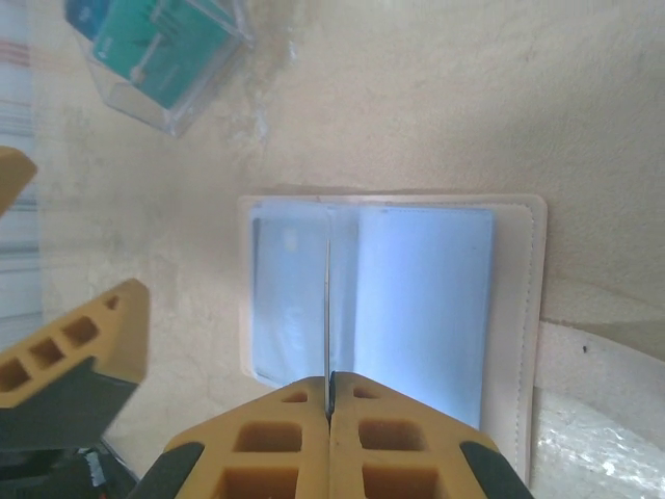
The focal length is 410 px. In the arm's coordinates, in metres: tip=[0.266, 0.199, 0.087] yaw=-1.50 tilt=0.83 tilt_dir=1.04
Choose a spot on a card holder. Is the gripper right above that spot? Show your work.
Card holder: pixel (514, 312)
Going straight down, the gripper lands at: (470, 335)
Error right in the picture ~ 0.015 m
Error up in the picture ~ 0.010 m
Picture right, in the arm's axes = (cos(yaw), sin(yaw)) = (cos(-1.50), sin(-1.50)) = (0.071, -0.997)
Picture up, in the arm's axes = (-sin(yaw), cos(yaw)) = (0.997, 0.071)
Move = error right * picture right + error up * picture up = 0.015 * (0.071, -0.997) + 0.010 * (0.997, 0.071) = (0.011, -0.014) m
New position = tip + move = (0.266, 0.199) + (0.011, -0.014) = (0.277, 0.185) m
Distance to move = sqrt(0.011**2 + (-0.014)**2) = 0.018 m
Lined up (within 0.02 m)? 0.018 < 0.02, so yes
